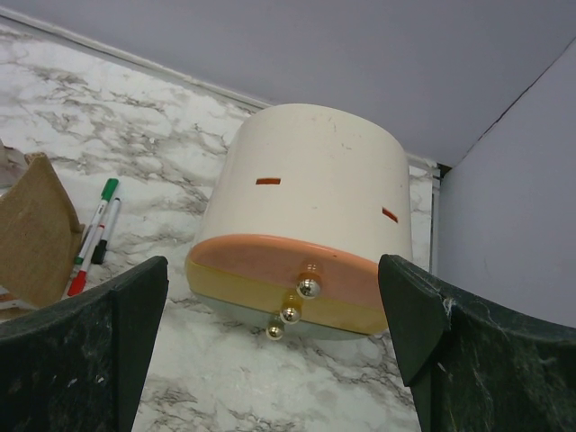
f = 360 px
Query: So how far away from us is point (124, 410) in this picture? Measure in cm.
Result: about 10.6 centimetres
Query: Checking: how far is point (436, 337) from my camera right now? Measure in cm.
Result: about 9.3 centimetres
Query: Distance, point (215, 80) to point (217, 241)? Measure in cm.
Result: about 50.0 centimetres
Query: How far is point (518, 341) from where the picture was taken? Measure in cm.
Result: about 6.1 centimetres
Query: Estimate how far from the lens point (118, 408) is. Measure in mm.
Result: about 102 millimetres
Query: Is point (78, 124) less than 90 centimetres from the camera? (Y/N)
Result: Y
